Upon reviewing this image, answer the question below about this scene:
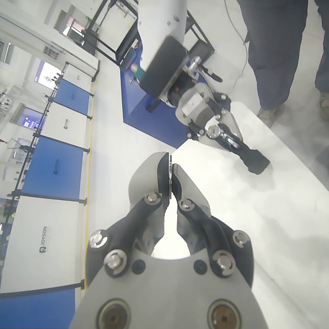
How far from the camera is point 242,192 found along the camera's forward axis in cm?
42.1

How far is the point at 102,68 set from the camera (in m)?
5.60

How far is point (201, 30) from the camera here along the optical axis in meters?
1.43

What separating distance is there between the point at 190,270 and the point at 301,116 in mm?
1232

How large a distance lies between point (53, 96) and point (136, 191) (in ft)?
18.54

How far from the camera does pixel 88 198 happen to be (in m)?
3.23

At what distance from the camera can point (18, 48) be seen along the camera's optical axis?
15.279 ft

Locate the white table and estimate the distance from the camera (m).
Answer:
(290, 218), 0.324 m

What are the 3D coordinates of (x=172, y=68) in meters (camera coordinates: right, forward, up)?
(0.008, 0.169, 0.111)

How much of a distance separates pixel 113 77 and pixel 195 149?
15.001 ft

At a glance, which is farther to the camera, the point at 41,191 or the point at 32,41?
the point at 32,41

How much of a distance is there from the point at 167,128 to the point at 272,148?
535 mm

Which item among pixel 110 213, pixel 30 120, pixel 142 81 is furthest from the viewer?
pixel 30 120

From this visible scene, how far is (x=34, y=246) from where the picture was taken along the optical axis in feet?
7.65

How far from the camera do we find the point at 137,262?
6.1 centimetres

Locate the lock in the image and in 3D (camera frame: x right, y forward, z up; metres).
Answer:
(254, 160), at (0.135, 0.216, 0.006)

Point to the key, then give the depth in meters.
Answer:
(170,171), 0.124 meters

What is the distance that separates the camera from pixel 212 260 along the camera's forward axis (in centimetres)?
5.9

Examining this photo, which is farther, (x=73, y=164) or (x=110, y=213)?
(x=73, y=164)

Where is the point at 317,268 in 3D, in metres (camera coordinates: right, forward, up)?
(0.317, 0.263, -0.216)
